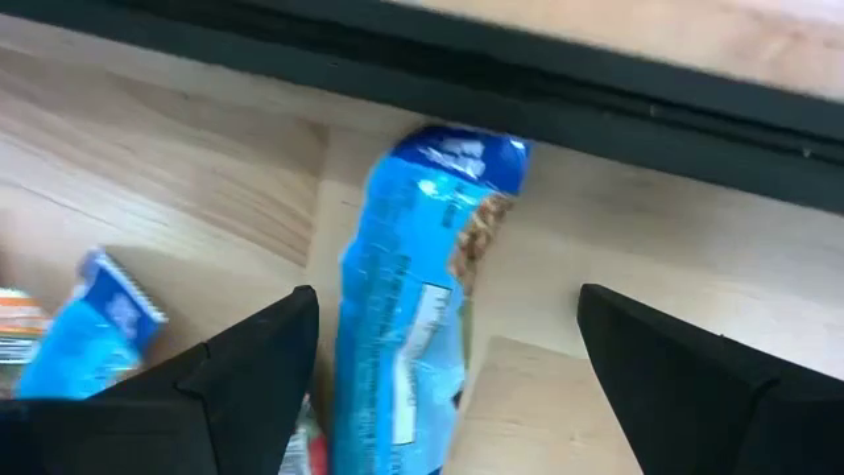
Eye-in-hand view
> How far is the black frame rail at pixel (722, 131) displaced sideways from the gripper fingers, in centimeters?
Right by 5.2 cm
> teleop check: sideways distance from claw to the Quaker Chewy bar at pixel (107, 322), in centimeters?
Left by 9.3 cm
